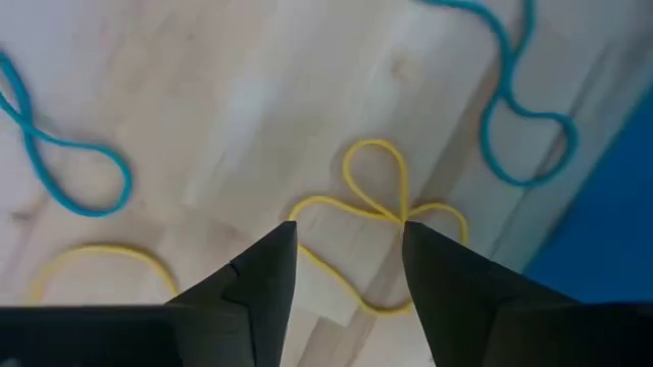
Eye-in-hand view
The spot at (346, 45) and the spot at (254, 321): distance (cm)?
11.0 cm

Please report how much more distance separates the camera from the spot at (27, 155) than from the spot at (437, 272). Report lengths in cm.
4.2 cm

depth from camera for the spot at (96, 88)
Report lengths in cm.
12.3 cm

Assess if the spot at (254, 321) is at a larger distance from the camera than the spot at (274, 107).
No

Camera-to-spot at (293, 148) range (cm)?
13.5 cm

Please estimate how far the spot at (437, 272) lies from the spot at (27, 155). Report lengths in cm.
15.0 cm

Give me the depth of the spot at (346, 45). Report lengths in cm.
13.2 cm

